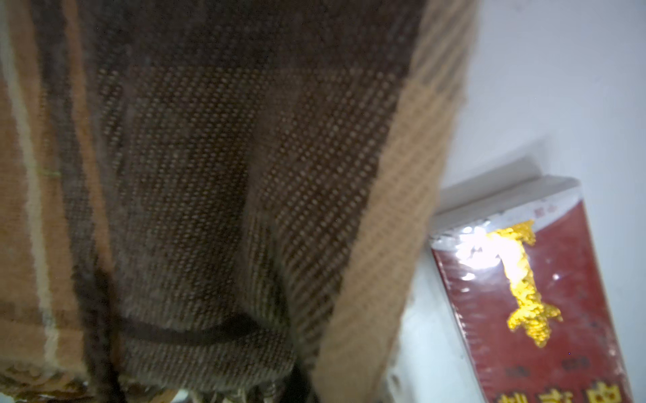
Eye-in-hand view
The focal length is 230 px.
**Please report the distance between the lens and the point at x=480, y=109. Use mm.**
78

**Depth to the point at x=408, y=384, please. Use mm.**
103

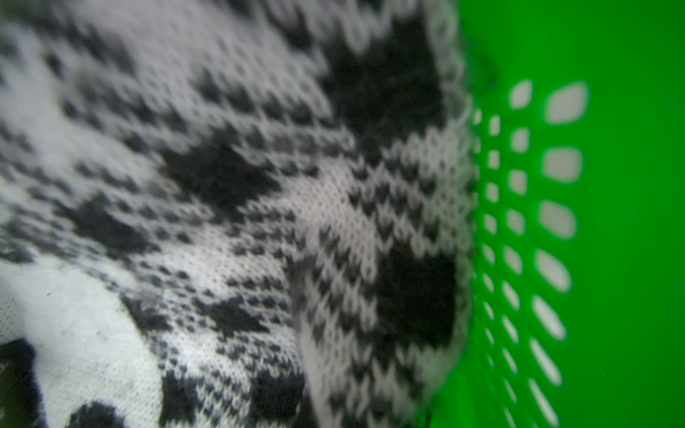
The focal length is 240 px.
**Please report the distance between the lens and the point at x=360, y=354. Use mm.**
101

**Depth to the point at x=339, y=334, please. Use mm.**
106

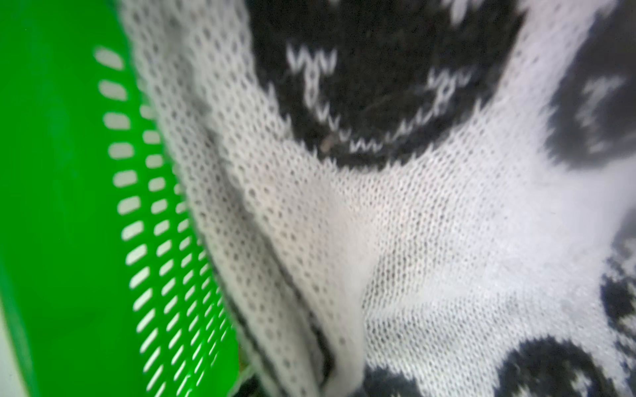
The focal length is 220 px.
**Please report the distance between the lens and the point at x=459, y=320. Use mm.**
83

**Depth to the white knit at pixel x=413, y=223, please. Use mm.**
70

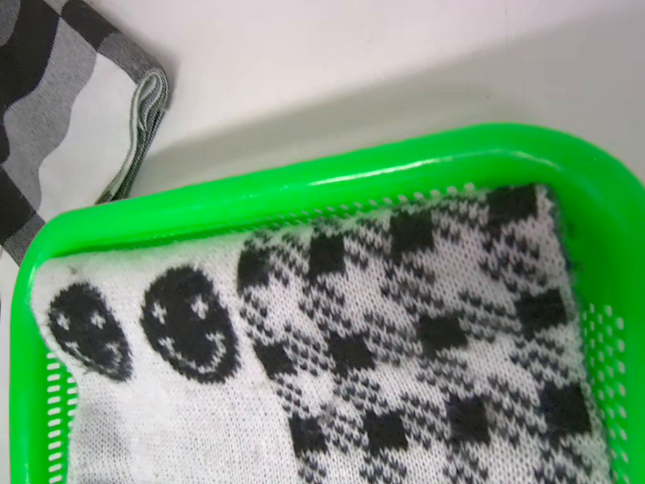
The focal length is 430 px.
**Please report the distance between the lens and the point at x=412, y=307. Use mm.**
167

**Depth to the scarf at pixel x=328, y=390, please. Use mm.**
195

